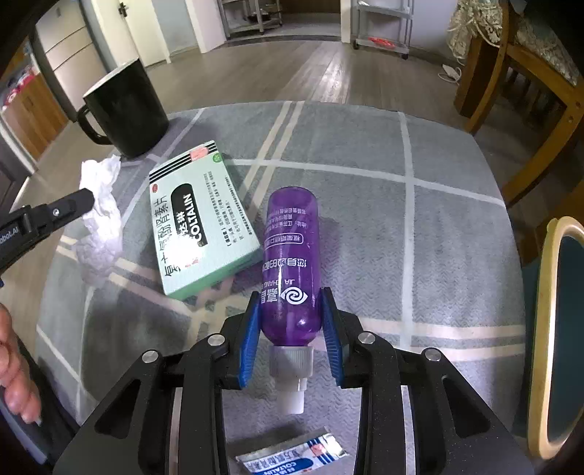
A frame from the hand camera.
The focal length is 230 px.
Does the tissue appear to the left or to the right of the purple plastic bottle in the frame?
Left.
Estimate the width of the purple plastic bottle: is it above 1 cm? Return a boolean.
True
